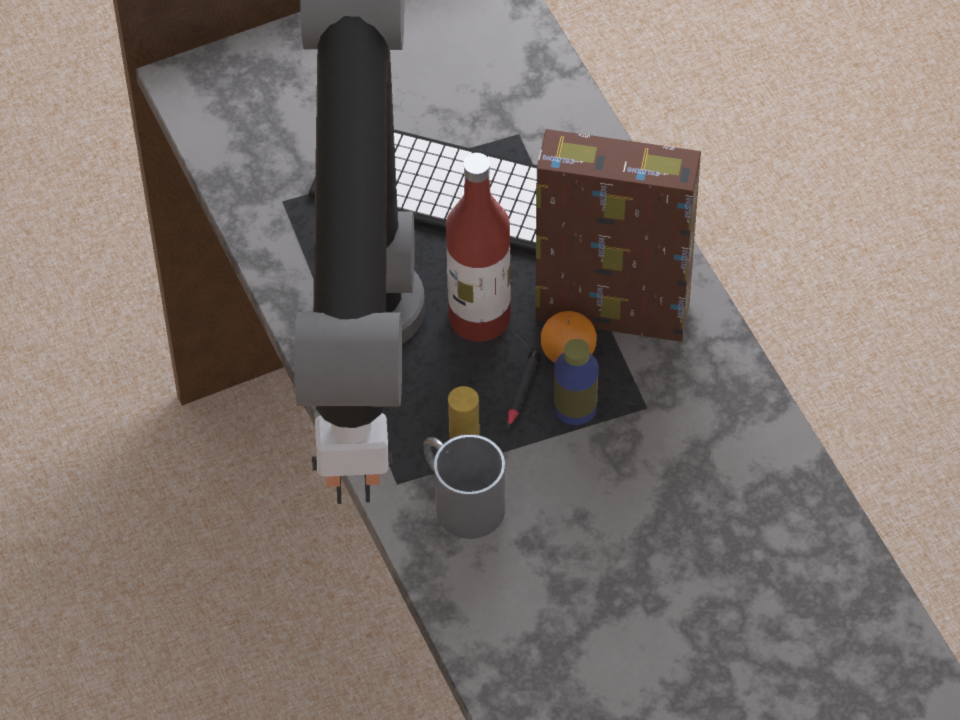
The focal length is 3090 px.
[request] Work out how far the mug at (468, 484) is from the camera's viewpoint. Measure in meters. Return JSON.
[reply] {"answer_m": 3.66}
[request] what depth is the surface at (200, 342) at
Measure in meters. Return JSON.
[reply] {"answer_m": 4.57}
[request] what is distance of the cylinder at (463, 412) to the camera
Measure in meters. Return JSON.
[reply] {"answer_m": 3.63}
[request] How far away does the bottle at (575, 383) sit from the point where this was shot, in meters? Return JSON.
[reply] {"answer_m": 3.64}
